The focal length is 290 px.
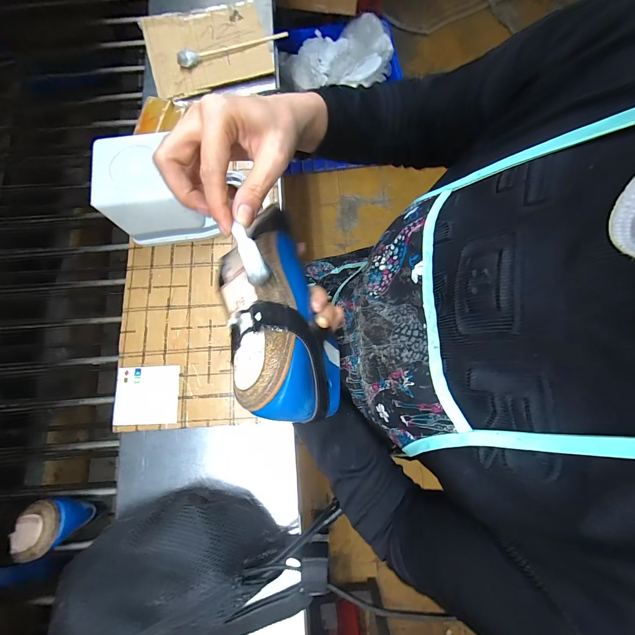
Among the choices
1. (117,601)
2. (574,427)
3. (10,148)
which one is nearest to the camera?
(574,427)

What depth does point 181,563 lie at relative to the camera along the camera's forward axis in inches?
11.88

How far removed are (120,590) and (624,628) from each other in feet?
1.337

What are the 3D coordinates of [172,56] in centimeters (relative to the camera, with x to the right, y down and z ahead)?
(-26.0, -46.9, 52.3)

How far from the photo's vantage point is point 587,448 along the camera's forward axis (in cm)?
12.6

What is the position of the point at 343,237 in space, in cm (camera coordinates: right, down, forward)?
(11.8, -36.4, 132.1)

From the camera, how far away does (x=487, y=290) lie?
0.536 ft

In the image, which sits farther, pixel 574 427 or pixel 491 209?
pixel 491 209

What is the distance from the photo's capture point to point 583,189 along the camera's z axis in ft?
0.476

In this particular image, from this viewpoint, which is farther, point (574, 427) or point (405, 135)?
point (405, 135)

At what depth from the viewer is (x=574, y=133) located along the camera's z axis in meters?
0.156

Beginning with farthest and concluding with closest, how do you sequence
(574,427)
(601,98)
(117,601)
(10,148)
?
(10,148), (117,601), (601,98), (574,427)

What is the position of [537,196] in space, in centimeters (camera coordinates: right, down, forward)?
(12.1, -6.6, 16.0)

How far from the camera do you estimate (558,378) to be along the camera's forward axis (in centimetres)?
13.7

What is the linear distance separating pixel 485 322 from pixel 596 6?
19.4 centimetres

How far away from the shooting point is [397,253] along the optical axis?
0.794 feet

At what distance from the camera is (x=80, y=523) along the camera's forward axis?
0.389 meters

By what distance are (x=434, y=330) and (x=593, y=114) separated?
0.144 metres

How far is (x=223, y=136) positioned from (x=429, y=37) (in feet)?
7.143

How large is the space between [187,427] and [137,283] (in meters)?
0.223

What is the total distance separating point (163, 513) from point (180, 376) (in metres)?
0.160

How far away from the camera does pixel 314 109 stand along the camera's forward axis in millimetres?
243

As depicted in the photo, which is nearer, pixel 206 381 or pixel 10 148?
pixel 206 381
